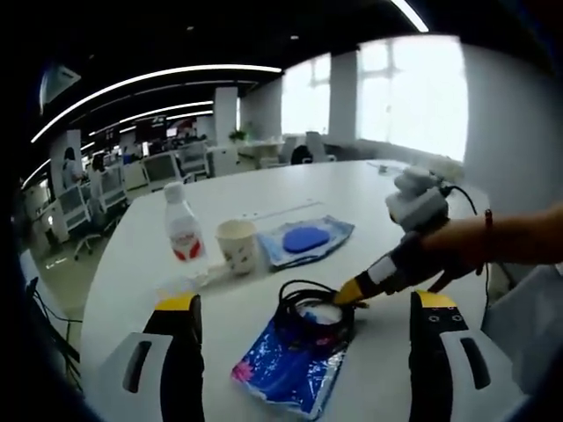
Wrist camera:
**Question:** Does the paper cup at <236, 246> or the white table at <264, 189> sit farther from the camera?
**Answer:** white table

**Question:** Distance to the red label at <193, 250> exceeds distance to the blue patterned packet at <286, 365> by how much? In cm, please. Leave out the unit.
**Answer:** 8.5

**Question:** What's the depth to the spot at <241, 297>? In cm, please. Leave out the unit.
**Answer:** 26.5

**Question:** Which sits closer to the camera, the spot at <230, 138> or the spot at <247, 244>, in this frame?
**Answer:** spot at <247, 244>

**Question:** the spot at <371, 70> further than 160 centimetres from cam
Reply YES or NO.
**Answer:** YES.

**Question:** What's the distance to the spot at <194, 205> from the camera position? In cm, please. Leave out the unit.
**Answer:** 60.1

